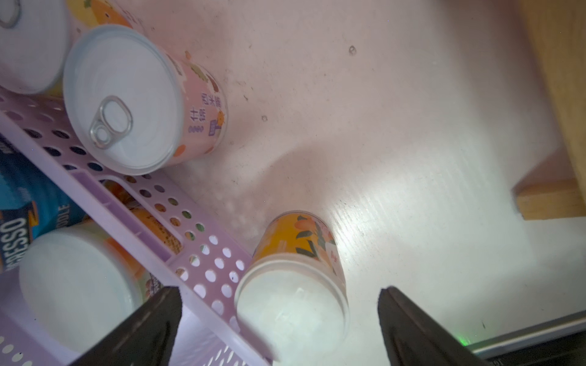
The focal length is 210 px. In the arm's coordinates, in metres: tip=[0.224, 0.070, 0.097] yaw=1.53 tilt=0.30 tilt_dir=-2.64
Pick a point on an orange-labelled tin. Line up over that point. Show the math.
Orange-labelled tin: pixel (295, 285)
Where the gripper would land: (289, 277)
Error right in the picture ≈ 0.003 m
Error up in the picture ≈ -0.005 m
Picture right, in the arm's axes = (cos(yaw), sin(yaw)) = (cos(1.53), sin(1.53)) = (0.041, 0.999)
Picture up, in the arm's axes = (-sin(yaw), cos(yaw)) = (-0.999, 0.041)
Move = error right × picture right + error up × picture up = 0.003 × (0.041, 0.999) + (-0.005) × (-0.999, 0.041) = (0.005, 0.003) m
Target = tip + move = (0.224, 0.070) + (0.005, 0.003) = (0.229, 0.073) m
Length of the move = √(0.005² + 0.003²) = 0.006 m
Lined up already (within 0.02 m)? 0.006 < 0.02, so yes
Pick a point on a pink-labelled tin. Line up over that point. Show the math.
Pink-labelled tin: pixel (127, 101)
Where the gripper would land: (289, 277)
Error right in the picture ≈ -0.098 m
Error up in the picture ≈ 0.087 m
Picture right, in the arm's axes = (cos(yaw), sin(yaw)) = (cos(1.53), sin(1.53)) = (0.041, 0.999)
Picture up, in the arm's axes = (-sin(yaw), cos(yaw)) = (-0.999, 0.041)
Move = error right × picture right + error up × picture up = -0.098 × (0.041, 0.999) + 0.087 × (-0.999, 0.041) = (-0.091, -0.094) m
Target = tip + move = (0.224, 0.070) + (-0.091, -0.094) = (0.133, -0.024) m
Length of the move = √((-0.091)² + (-0.094)²) = 0.131 m
Lined up already (within 0.02 m)? 0.131 ≥ 0.02, so no
